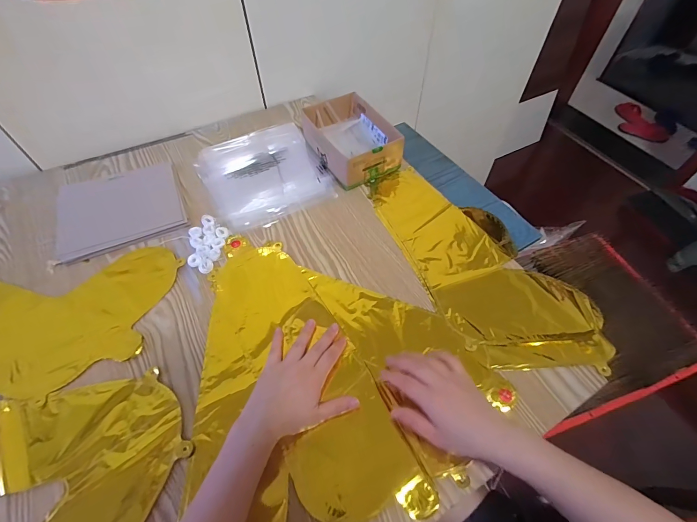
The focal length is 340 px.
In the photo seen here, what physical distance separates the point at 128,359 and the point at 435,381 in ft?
1.291

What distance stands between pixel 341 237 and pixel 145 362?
0.331m

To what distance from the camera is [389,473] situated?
0.366 metres

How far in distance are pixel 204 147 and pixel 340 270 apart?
16.99 inches

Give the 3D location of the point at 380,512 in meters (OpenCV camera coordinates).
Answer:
(0.033, 0.259, 0.347)

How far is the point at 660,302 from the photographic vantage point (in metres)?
0.789

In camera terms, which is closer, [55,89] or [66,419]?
[66,419]

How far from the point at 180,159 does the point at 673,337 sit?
3.685 feet

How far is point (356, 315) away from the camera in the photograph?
478 mm

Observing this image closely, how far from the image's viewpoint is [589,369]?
1.428 feet

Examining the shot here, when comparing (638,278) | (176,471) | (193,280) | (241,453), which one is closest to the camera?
(241,453)

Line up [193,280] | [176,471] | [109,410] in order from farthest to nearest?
[193,280] > [109,410] > [176,471]

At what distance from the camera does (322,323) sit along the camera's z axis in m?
0.483

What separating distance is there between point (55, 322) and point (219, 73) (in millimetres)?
557

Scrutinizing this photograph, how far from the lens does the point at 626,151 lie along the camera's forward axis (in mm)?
1971

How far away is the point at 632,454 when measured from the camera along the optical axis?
1.210m

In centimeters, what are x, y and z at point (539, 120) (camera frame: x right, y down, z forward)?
(118.5, -87.2, 208.9)

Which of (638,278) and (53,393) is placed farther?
(638,278)

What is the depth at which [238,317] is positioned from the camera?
1.565ft

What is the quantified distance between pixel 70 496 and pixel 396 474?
0.345m

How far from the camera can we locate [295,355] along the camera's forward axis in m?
0.426

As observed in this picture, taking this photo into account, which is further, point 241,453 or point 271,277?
point 271,277

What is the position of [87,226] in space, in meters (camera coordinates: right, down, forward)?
(-0.447, -0.059, 0.578)
